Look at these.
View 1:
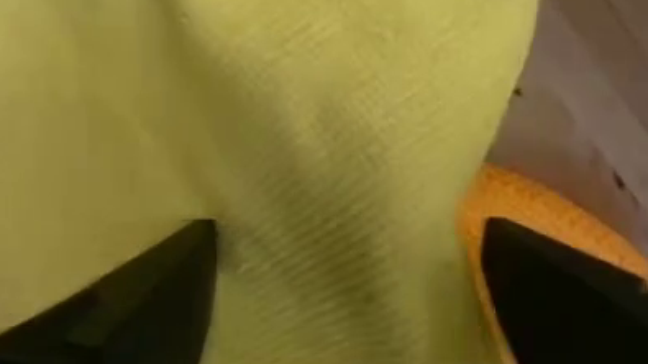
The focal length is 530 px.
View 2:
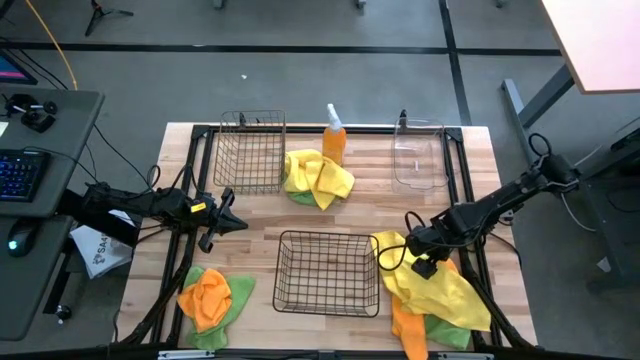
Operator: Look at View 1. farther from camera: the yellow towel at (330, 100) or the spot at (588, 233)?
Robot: the spot at (588, 233)
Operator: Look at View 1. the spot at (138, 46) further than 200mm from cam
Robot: no
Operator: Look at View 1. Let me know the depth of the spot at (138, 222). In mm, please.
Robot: ~122mm
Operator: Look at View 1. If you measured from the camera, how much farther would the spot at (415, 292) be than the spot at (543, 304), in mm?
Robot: ~25mm
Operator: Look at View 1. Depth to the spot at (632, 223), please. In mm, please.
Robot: ~152mm
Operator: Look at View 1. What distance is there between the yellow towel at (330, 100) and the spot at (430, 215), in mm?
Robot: ~30mm
